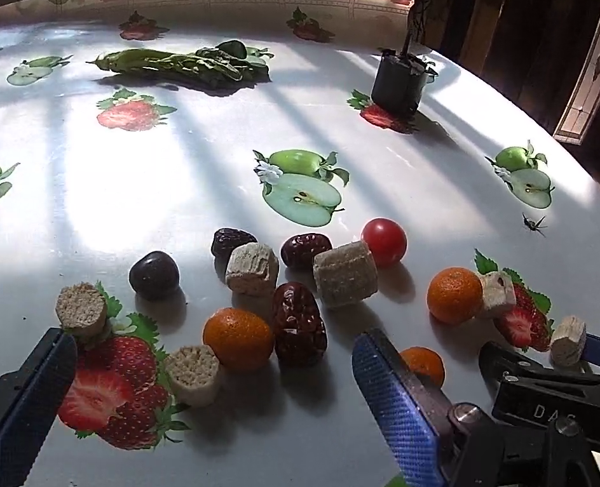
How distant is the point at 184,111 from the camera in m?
0.337

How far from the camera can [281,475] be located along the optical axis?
15.5cm

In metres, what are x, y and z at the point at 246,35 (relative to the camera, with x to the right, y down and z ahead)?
(-0.068, -0.311, 0.523)

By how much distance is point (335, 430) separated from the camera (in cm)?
17.5

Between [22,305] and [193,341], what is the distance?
0.328 ft

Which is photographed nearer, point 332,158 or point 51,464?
point 51,464

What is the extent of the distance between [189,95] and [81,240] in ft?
0.694

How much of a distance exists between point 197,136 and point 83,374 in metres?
0.218

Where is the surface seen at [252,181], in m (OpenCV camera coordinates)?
(-0.034, -0.046, 0.285)

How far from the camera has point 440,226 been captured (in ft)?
0.973

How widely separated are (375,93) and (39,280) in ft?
1.271

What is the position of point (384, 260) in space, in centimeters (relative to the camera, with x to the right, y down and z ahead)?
(5.4, 1.1, 24.2)

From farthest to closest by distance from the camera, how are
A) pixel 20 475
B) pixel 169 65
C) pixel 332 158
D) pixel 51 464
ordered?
pixel 169 65 > pixel 332 158 > pixel 51 464 > pixel 20 475

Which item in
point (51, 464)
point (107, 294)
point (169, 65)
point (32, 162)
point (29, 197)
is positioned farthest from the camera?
point (169, 65)

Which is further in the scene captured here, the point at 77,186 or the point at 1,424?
the point at 77,186

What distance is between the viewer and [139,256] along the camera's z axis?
0.714ft

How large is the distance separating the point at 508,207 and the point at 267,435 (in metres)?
0.303

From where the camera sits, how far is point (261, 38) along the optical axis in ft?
1.701

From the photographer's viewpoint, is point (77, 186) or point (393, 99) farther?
point (393, 99)

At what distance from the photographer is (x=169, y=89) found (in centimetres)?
36.6

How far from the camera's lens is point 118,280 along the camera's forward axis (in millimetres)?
202

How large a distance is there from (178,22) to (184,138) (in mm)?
337

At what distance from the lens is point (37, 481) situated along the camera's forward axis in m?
0.120
